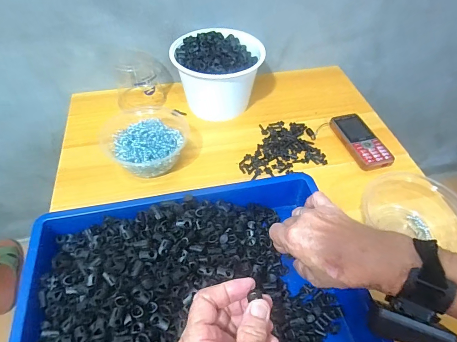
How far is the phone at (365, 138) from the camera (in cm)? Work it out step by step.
Opposite edges: (339, 115), (381, 166)
Real span parallel to the image plane ~ 11.8 cm
Apparent span = sqrt((381 - 339)**2 + (166 - 115)**2) = 66 px
Focal length ~ 330 px
Distance from the camera = focal length * real span / apparent span = 330 * 11.8 / 66 = 59.0 cm
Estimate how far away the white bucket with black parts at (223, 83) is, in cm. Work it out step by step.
Opposite edges: (168, 55), (265, 55)
Real span parallel to the image plane ~ 18.7 cm
Apparent span = 265 - 168 = 97 px
Distance from the camera = focal length * real span / apparent span = 330 * 18.7 / 97 = 63.6 cm
